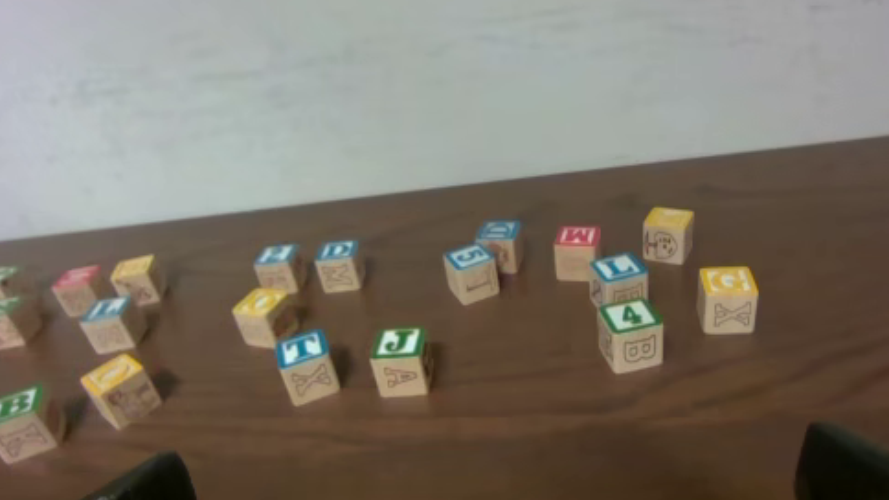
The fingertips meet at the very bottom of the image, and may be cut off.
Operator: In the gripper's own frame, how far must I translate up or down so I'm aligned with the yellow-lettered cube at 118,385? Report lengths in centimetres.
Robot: Down: 14.0 cm
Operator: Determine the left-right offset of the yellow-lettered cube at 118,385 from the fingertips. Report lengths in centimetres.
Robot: Left: 22.0 cm
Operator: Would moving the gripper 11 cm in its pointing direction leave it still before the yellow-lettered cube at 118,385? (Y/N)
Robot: Y
